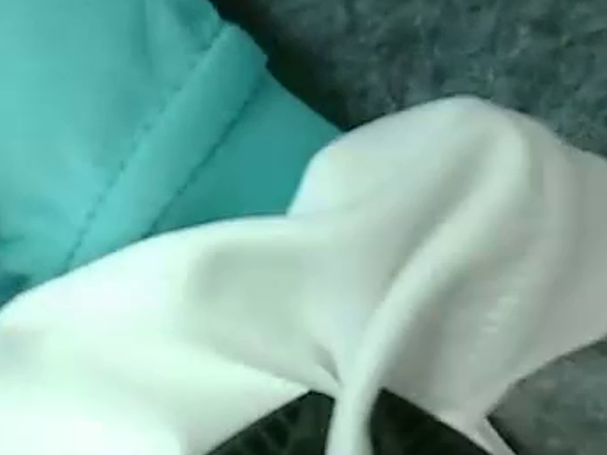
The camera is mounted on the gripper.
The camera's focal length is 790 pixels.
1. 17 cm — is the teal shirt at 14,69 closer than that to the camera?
Yes.
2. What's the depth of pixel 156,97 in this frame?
9.9 cm.
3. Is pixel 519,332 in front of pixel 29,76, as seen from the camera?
No.
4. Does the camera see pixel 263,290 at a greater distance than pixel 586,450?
No.
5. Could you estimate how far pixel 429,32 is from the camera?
12.6 cm.
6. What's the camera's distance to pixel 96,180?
10.4 cm.
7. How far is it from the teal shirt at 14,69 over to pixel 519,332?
7.9 cm.
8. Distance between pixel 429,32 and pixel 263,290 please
5.0 cm.
